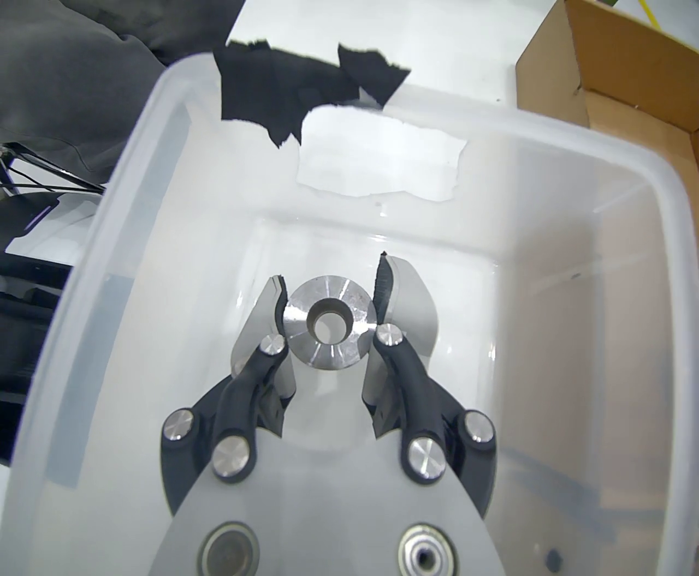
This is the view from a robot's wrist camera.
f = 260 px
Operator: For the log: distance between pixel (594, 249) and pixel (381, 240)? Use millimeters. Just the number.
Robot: 114
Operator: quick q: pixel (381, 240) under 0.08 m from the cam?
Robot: nope
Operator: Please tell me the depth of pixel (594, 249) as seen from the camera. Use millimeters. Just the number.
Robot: 113
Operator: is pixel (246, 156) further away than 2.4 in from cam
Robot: yep
